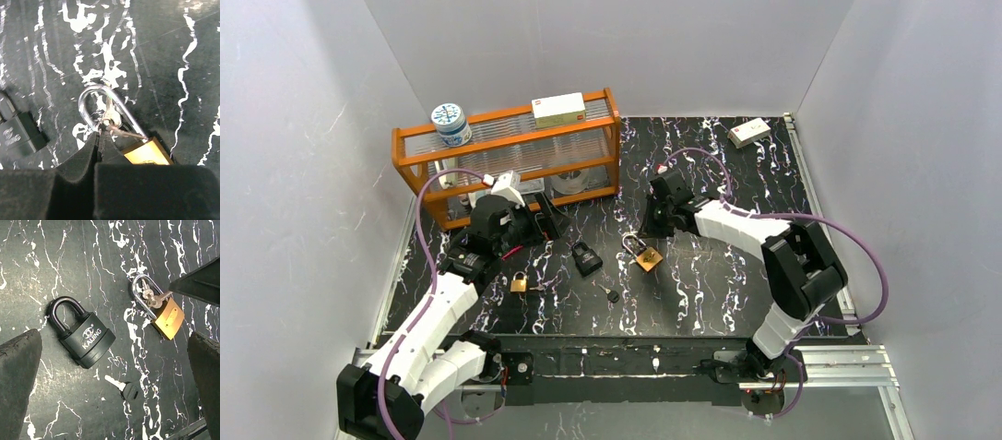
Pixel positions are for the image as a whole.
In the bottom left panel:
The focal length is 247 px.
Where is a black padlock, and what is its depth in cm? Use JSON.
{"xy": [83, 337], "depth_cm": 29.6}
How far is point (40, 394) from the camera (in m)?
0.29
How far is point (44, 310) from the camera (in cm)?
29.7
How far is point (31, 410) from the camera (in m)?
0.28
